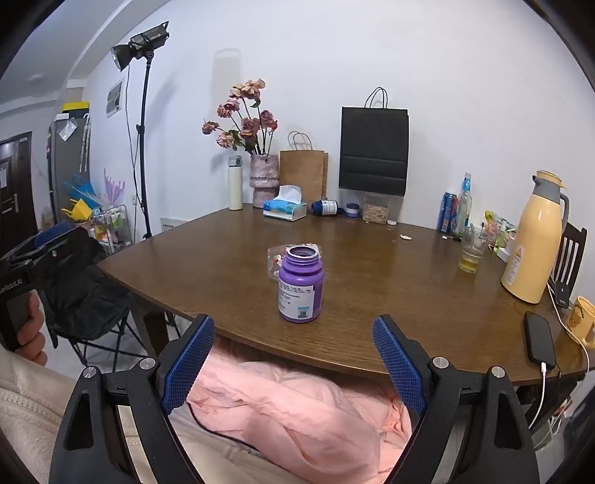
Q: I'd like to know the width of the purple bottle near (300, 273).
A: 5.9 centimetres.
Q: The black bag near (375, 136) vs the brown bag near (302, 167), which is nearer the lens?
A: The black bag.
Q: Could you tell me how far apart the brown bag near (302, 167) and the black bag near (375, 136) really are?
A: 34.1 centimetres.
Q: From end to end, how long is the purple bottle near (300, 273)?
A: 11.0 centimetres.
Q: What's the depth to the cup near (474, 241)?
A: 44.9 centimetres.
